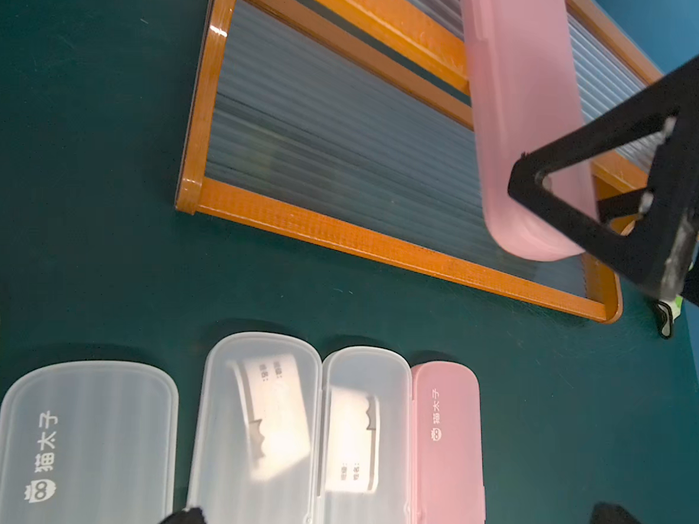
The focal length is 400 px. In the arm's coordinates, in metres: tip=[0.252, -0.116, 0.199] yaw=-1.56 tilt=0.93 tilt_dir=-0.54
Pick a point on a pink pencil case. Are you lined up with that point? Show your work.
Pink pencil case: at (515, 16)
Where the gripper would land if it went straight down: (231, 444)
Error right in the picture ≈ 0.067 m
Error up in the picture ≈ 0.183 m
Picture right, in the arm's axes = (cos(yaw), sin(yaw)) = (cos(-1.56), sin(-1.56)) = (0.011, -1.000)
Picture up, in the arm's axes = (-sin(yaw), cos(yaw)) = (1.000, 0.011)
Move = error right × picture right + error up × picture up = 0.067 × (0.011, -1.000) + 0.183 × (1.000, 0.011) = (0.184, -0.065) m
New position = tip + move = (0.252, -0.116) + (0.184, -0.065) = (0.436, -0.181) m
Distance to move = √(0.184² + (-0.065)²) = 0.195 m
Lined up (within 0.02 m)? 0.195 ≥ 0.02, so no
